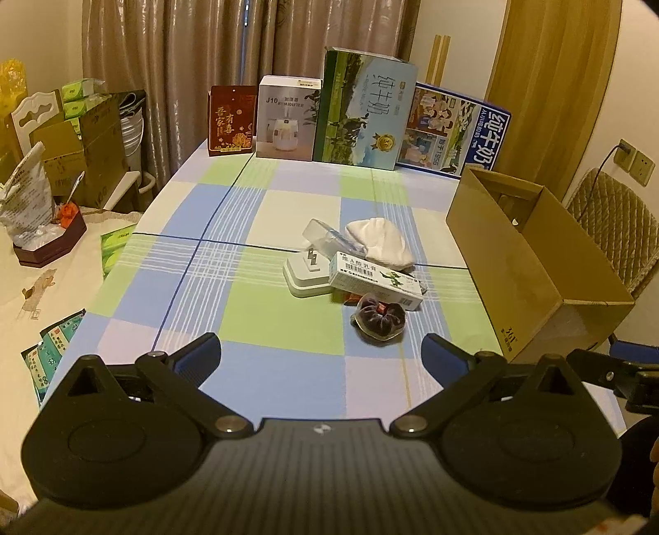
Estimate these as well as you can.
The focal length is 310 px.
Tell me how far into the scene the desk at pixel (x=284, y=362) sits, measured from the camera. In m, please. Maybe 0.326 meters.
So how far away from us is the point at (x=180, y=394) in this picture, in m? Its depth is about 0.070 meters.
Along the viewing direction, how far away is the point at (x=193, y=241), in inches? Approximately 17.8 inches.
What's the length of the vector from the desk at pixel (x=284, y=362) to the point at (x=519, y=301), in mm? 304 millimeters or so.
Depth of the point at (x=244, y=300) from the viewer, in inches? Roughly 15.2 inches.
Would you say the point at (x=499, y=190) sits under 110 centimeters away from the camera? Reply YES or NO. YES
